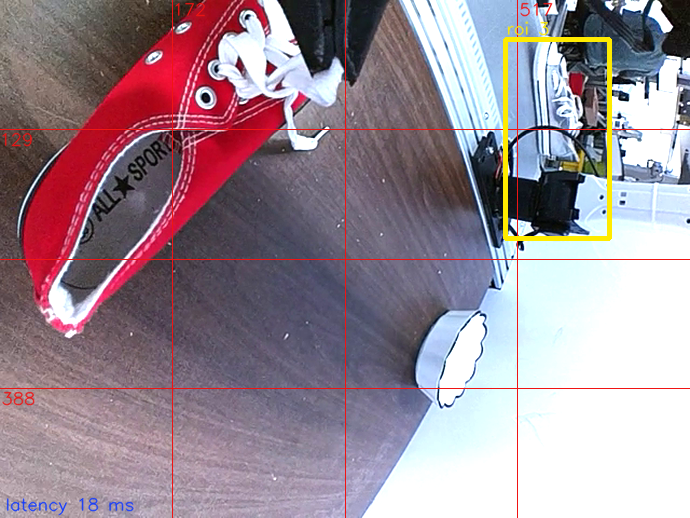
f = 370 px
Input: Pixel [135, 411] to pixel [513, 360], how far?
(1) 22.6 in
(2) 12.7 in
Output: (1) 22.6 in
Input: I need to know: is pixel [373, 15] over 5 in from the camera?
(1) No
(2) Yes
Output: (1) No
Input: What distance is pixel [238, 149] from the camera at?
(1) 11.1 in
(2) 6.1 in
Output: (2) 6.1 in
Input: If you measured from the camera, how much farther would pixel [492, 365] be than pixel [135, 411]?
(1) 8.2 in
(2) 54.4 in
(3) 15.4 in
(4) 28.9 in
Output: (3) 15.4 in
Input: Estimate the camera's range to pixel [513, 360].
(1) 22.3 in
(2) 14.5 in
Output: (1) 22.3 in
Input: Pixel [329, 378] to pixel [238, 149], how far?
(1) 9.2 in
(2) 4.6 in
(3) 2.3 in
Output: (1) 9.2 in
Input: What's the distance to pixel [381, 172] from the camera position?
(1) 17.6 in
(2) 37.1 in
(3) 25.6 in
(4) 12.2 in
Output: (4) 12.2 in
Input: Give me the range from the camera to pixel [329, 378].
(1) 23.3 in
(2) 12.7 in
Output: (2) 12.7 in
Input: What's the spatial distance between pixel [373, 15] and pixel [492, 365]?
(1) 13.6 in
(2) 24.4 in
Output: (2) 24.4 in
